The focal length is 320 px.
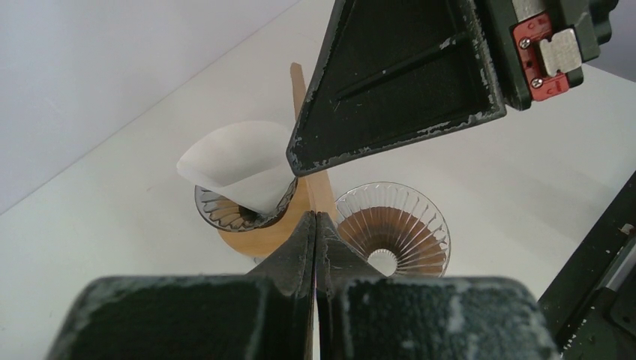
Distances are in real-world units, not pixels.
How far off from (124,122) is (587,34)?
0.729 m

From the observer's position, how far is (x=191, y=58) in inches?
26.02

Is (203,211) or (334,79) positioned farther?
(203,211)

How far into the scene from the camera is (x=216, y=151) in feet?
1.096

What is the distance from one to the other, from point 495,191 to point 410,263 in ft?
0.792

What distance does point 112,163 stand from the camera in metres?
0.598

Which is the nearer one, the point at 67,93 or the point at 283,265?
the point at 283,265

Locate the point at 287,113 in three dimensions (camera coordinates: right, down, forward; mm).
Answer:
(-58, -122, 583)

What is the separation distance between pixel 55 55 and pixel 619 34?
89.9 cm

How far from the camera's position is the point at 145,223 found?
517 millimetres

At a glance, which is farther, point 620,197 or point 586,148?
point 586,148

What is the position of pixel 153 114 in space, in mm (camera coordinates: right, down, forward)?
(-336, -135, 647)

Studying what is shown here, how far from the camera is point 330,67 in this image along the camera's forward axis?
0.116m

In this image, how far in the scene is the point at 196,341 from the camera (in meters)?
0.030

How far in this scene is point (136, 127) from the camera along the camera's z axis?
635mm

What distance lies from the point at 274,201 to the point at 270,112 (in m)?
0.297

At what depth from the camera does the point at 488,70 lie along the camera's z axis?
3.39 inches

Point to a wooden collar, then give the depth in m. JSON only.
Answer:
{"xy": [259, 238], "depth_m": 0.351}
